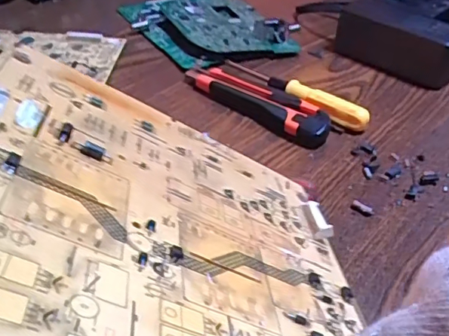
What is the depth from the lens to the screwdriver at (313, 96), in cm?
48.5
